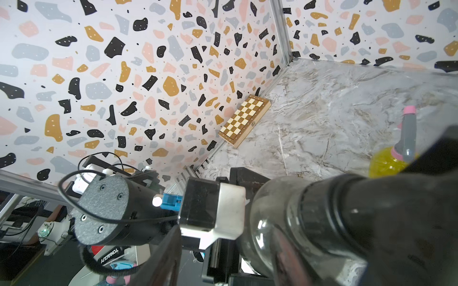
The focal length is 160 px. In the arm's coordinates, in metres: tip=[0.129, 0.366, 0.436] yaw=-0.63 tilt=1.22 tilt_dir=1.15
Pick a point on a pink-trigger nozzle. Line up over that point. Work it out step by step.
Pink-trigger nozzle: pixel (408, 131)
Going straight down, the gripper lands at: (241, 240)
Gap right in the image ≈ 0.225 m
Gap up in the image ≈ 0.173 m
Image right, in the arm's axes = (cos(yaw), sin(yaw)) = (cos(-0.63), sin(-0.63)) = (0.808, -0.589)
Image up, in the arm's axes = (-sin(yaw), cos(yaw)) = (0.589, 0.808)
Move = gap right × image right + gap up × image up = 0.225 × (0.808, -0.589) + 0.173 × (0.589, 0.808) = (0.284, 0.007) m
New position = tip + move = (0.129, 0.366) + (0.284, 0.007) = (0.413, 0.373) m
Length of the move = √(0.284² + 0.007²) = 0.284 m
Already lined up (within 0.02 m)? 0.284 ≥ 0.02, so no
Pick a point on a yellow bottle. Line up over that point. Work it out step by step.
Yellow bottle: pixel (386, 161)
Going straight down, the gripper lands at: (241, 240)
Gap right in the image ≈ 0.203 m
Gap up in the image ≈ 0.166 m
Image right, in the arm's axes = (cos(yaw), sin(yaw)) = (cos(-0.63), sin(-0.63)) = (0.808, -0.589)
Image up, in the arm's axes = (-sin(yaw), cos(yaw)) = (0.589, 0.808)
Move = gap right × image right + gap up × image up = 0.203 × (0.808, -0.589) + 0.166 × (0.589, 0.808) = (0.262, 0.015) m
New position = tip + move = (0.129, 0.366) + (0.262, 0.015) = (0.391, 0.381) m
Length of the move = √(0.262² + 0.015²) = 0.262 m
Already lined up (within 0.02 m)? 0.262 ≥ 0.02, so no
